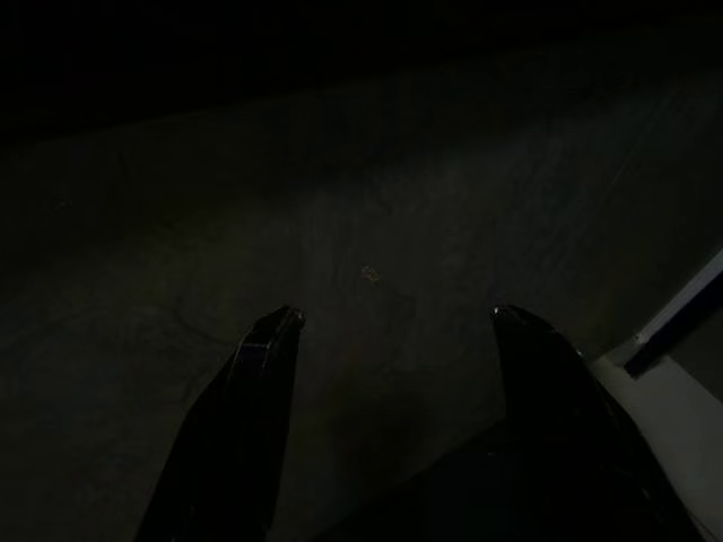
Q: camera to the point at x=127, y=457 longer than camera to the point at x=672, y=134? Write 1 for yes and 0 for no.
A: 0
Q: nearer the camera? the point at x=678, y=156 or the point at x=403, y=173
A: The point at x=403, y=173
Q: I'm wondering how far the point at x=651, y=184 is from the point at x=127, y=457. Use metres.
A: Approximately 0.462m
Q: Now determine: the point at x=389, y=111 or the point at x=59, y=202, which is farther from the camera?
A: The point at x=389, y=111
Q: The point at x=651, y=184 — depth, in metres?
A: Approximately 0.413m
